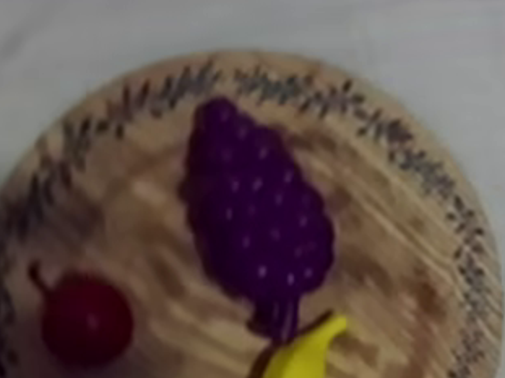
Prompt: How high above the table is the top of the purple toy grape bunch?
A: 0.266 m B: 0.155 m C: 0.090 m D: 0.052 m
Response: D

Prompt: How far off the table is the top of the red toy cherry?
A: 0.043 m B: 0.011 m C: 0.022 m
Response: A

